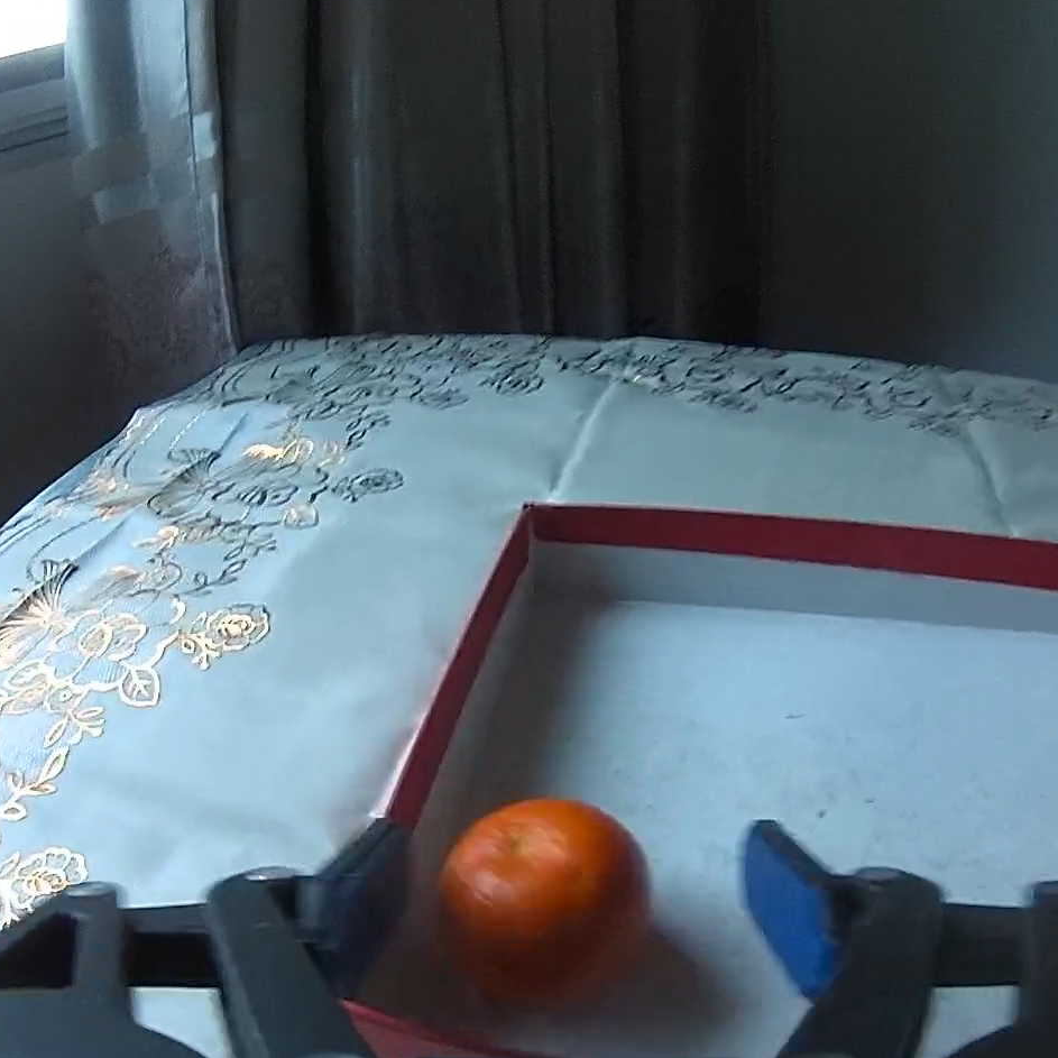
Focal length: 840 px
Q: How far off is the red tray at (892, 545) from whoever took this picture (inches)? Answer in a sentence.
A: The depth is 11 in.
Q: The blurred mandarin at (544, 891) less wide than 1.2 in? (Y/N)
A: N
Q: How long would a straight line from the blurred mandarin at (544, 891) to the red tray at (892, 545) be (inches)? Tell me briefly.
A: 7 in
